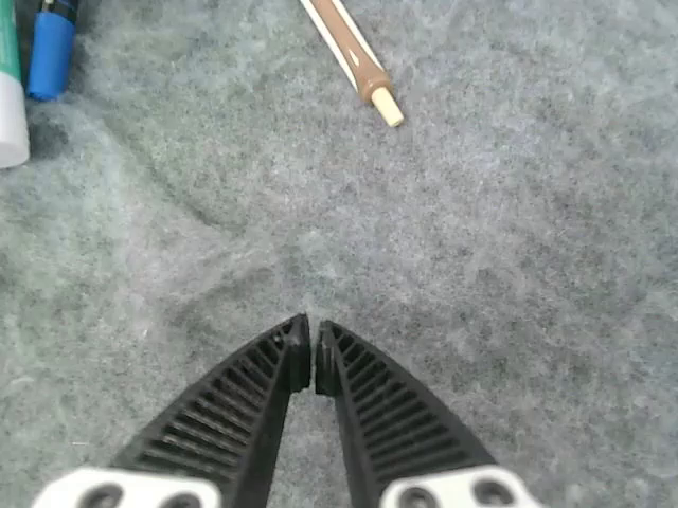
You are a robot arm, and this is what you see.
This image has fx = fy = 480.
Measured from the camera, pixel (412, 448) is 3.4 inches away.
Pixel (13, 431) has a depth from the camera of 5.3 inches.
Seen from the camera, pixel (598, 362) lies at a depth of 6.0 inches.
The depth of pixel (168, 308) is 5.6 inches.
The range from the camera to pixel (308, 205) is 6.0 inches.
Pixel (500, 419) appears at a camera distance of 5.7 inches.
